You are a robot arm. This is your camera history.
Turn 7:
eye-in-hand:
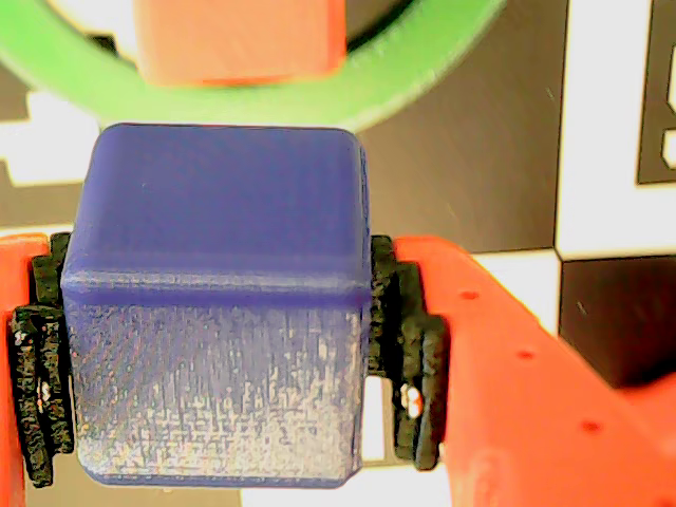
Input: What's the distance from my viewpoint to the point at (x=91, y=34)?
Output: The point at (x=91, y=34) sits 12.0 centimeters from the camera.
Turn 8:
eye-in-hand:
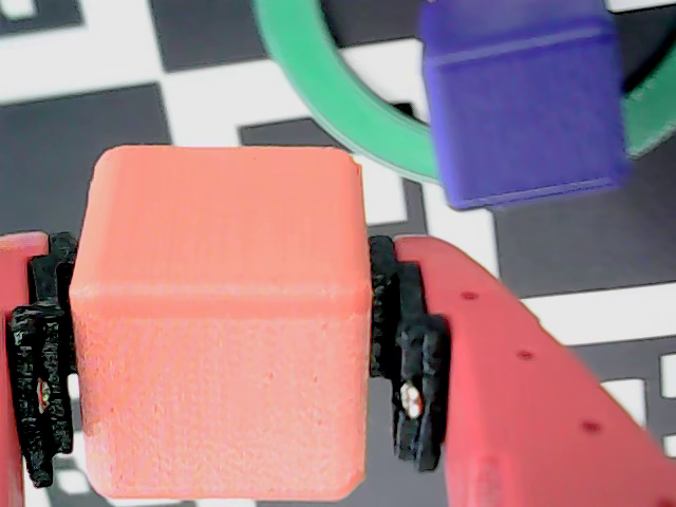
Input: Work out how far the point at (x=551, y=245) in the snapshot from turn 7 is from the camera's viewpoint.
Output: The point at (x=551, y=245) in the snapshot from turn 7 is at a depth of 15.0 centimeters.
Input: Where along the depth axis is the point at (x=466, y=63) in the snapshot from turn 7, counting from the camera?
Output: Measured from the camera, the point at (x=466, y=63) in the snapshot from turn 7 is 12.9 centimeters away.
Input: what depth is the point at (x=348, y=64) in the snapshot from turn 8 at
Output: The point at (x=348, y=64) in the snapshot from turn 8 is at a depth of 16.7 centimeters.
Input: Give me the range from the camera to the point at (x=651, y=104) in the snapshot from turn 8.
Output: As far as I can tell, the point at (x=651, y=104) in the snapshot from turn 8 is 16.6 centimeters from the camera.
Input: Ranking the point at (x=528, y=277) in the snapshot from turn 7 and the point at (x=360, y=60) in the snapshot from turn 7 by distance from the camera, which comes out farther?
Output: Ranking the point at (x=528, y=277) in the snapshot from turn 7 and the point at (x=360, y=60) in the snapshot from turn 7 by depth, the farther comes out as the point at (x=528, y=277) in the snapshot from turn 7.
